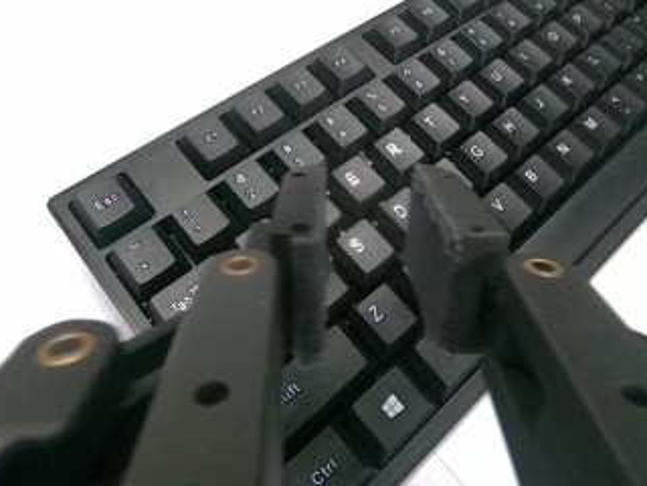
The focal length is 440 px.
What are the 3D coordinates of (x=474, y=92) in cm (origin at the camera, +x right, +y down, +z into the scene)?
(5.6, -5.6, 16.1)

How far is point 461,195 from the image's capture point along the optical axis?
0.088m

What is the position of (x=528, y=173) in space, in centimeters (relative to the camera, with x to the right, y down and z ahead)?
(7.1, -2.4, 15.0)

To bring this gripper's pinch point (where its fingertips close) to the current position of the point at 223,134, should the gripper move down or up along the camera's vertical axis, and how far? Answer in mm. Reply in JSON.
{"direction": "up", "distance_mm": 31}

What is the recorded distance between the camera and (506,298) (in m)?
0.070

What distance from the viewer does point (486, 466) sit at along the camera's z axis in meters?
0.128

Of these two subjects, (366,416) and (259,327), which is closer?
(259,327)

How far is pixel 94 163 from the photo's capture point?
0.161m

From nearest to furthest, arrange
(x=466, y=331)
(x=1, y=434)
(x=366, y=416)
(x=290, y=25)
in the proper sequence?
(x=1, y=434), (x=466, y=331), (x=366, y=416), (x=290, y=25)

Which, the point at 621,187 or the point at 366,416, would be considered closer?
the point at 366,416

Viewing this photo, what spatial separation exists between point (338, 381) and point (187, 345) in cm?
6.6

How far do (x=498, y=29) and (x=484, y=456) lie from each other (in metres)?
0.162

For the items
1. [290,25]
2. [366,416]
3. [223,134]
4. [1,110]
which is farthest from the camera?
[290,25]

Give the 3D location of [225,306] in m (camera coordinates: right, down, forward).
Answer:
(-0.015, 0.010, 0.068)

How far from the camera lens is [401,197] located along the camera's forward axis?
141mm

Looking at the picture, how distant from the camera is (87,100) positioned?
0.173 metres

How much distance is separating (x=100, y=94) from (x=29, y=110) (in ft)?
0.084

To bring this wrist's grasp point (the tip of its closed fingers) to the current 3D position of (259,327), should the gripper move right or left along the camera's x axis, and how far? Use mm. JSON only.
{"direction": "left", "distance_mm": 17}

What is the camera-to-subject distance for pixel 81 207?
132mm

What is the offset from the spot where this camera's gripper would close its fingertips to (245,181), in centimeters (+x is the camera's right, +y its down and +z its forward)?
(-3.3, -1.5, 3.1)

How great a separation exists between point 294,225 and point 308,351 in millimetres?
25

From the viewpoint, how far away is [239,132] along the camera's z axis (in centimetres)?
15.1

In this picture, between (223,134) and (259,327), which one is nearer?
(259,327)

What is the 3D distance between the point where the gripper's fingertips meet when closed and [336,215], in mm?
29

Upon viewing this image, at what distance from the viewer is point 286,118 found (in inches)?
5.93

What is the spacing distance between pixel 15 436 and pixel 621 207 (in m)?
0.174

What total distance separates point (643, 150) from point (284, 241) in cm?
15.3
